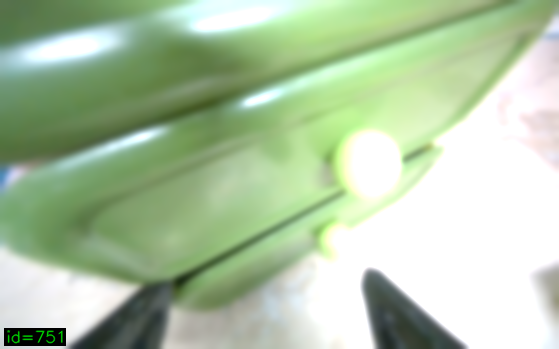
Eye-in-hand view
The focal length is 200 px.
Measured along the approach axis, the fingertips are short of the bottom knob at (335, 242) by 3 cm.
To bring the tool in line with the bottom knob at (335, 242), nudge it right.
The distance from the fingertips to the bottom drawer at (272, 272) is 5 cm.
